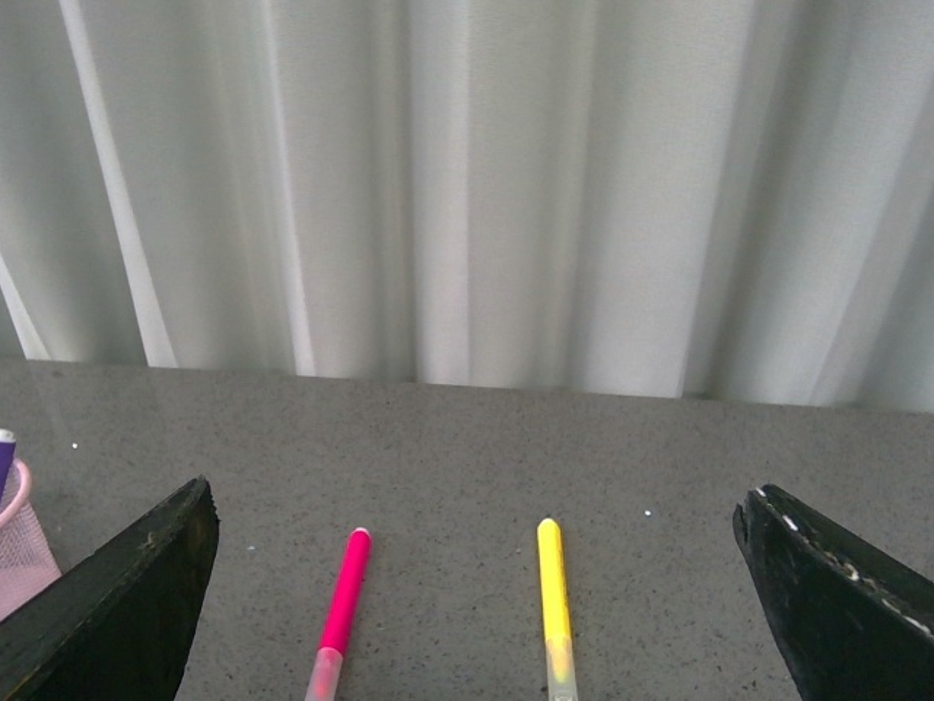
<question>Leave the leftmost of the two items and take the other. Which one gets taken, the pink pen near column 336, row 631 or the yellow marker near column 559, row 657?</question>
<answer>The yellow marker</answer>
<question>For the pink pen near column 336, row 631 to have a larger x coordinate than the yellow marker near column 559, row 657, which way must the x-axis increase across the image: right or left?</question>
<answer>Left</answer>
